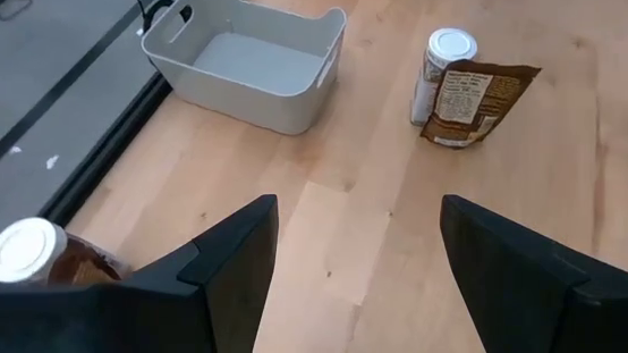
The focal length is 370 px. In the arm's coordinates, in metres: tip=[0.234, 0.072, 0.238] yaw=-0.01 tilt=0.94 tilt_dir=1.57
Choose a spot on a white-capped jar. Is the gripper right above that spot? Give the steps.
White-capped jar: pixel (35, 254)
Spot straight below the gripper: (340, 334)
Gap right in the picture ≈ -0.205 m
Gap up in the picture ≈ 0.033 m
Picture right, in the arm's axes = (cos(yaw), sin(yaw)) = (cos(-0.01), sin(-0.01)) = (1.000, -0.010)
Picture up, in the arm's axes = (-sin(yaw), cos(yaw)) = (0.010, 1.000)
Move = gap right × picture right + gap up × picture up = -0.205 × (1.000, -0.010) + 0.033 × (0.010, 1.000) = (-0.205, 0.035) m
New position = tip + move = (0.234, 0.072) + (-0.205, 0.035) = (0.029, 0.107) m
Length of the move = √((-0.205)² + 0.035²) = 0.208 m
Lined up (within 0.02 m)? 0.208 ≥ 0.02, so no
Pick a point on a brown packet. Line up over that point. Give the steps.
Brown packet: pixel (482, 87)
Spot straight below the gripper: (340, 334)
Gap right in the picture ≈ 0.128 m
Gap up in the picture ≈ 0.186 m
Picture right, in the arm's axes = (cos(yaw), sin(yaw)) = (cos(-0.01), sin(-0.01)) = (1.000, -0.010)
Picture up, in the arm's axes = (-sin(yaw), cos(yaw)) = (0.010, 1.000)
Move = gap right × picture right + gap up × picture up = 0.128 × (1.000, -0.010) + 0.186 × (0.010, 1.000) = (0.130, 0.185) m
New position = tip + move = (0.234, 0.072) + (0.130, 0.185) = (0.364, 0.257) m
Length of the move = √(0.130² + 0.185²) = 0.226 m
Already lined up (within 0.02 m)? 0.226 ≥ 0.02, so no
